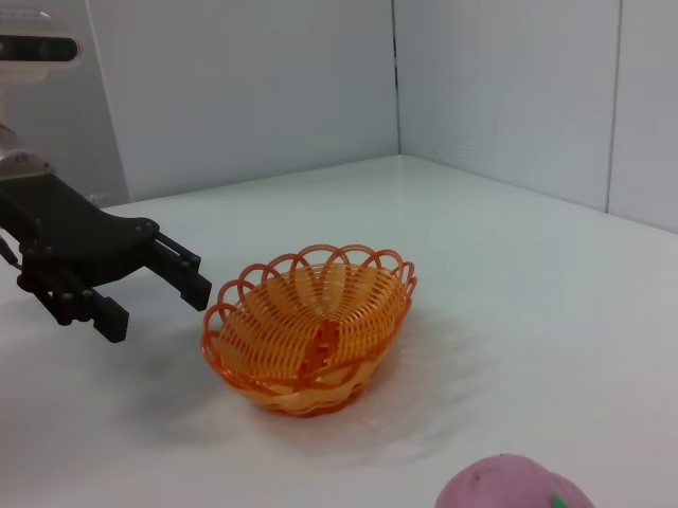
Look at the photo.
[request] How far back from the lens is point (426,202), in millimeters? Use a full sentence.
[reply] The range from the camera to point (426,202) is 709 millimeters.
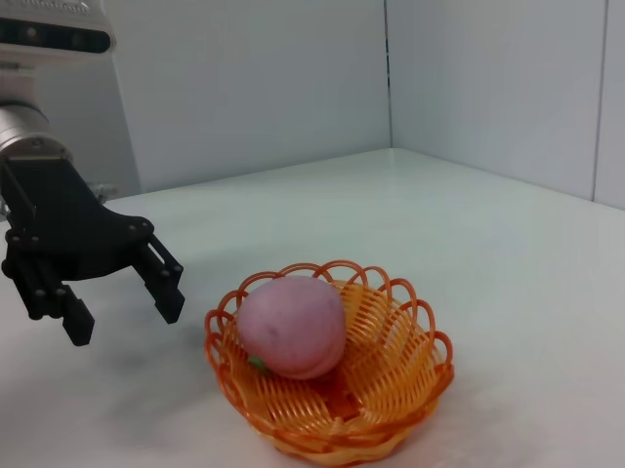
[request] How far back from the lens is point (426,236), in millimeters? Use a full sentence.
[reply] The range from the camera to point (426,236) is 561 millimeters.
